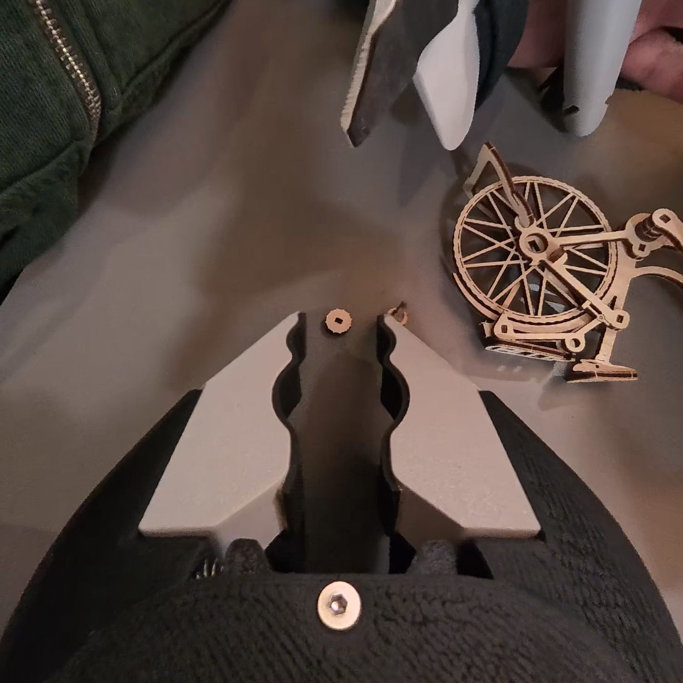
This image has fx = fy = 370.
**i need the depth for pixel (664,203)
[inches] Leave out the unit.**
7.0

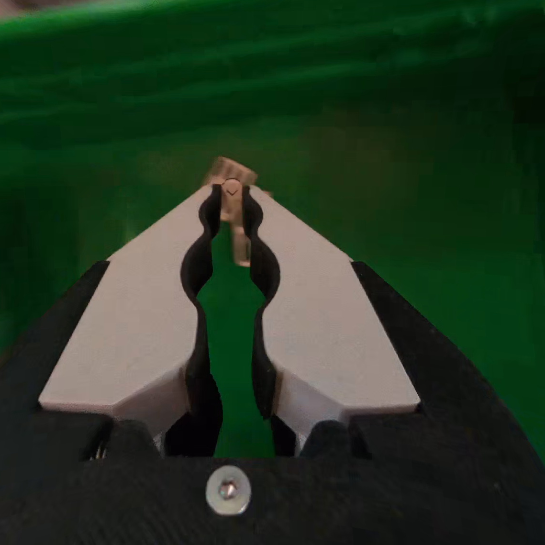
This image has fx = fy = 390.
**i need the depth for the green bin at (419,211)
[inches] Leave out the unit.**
8.2

